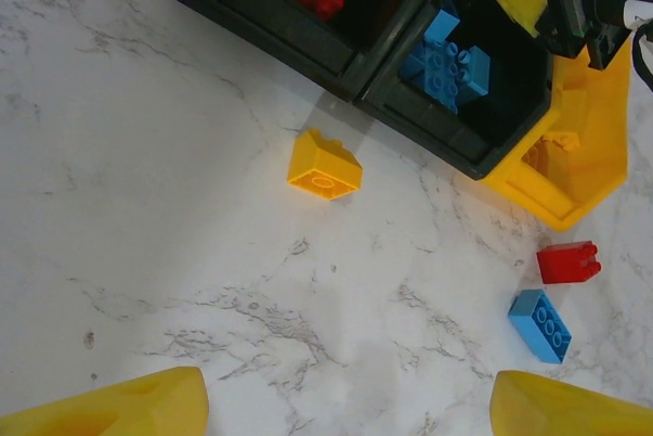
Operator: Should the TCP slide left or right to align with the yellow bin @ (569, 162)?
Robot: right
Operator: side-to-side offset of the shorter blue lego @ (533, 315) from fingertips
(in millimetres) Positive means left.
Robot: -153
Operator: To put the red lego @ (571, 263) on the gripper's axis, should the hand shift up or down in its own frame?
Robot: down
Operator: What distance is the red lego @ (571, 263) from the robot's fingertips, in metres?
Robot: 0.347
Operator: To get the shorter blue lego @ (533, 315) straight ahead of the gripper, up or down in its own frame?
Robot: down
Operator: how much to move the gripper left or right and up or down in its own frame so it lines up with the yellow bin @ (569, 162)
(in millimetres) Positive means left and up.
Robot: -195, -39
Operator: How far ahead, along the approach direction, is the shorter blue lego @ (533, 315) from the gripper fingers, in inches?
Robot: 8.6
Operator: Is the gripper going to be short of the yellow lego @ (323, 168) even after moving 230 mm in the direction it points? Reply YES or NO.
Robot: NO
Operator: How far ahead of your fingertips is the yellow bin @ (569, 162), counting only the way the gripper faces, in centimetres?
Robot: 30.8
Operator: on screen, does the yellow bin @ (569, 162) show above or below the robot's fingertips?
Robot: above
